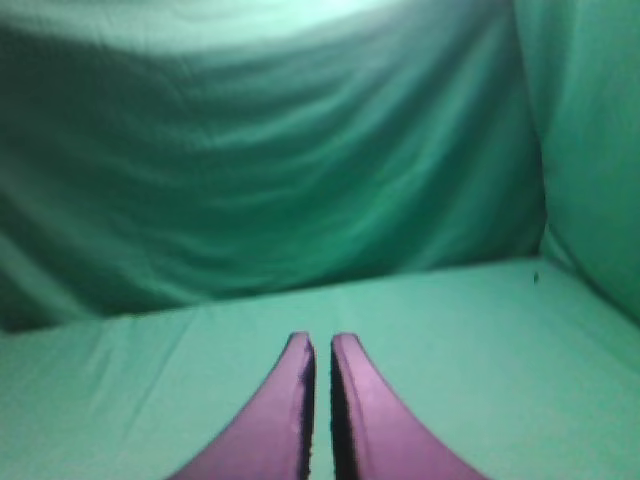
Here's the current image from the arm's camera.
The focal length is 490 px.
- line length the table at 450,331 to pixel 606,162: 25 cm.
- line length pixel 174,256 to pixel 396,439: 74 cm.
- line length pixel 35,423 to pixel 207,316: 24 cm.
- line length pixel 108,459 to pixel 201,98: 45 cm.
- distance from camera to the table at 450,331: 57 cm.
- measured depth of pixel 35,423: 58 cm.
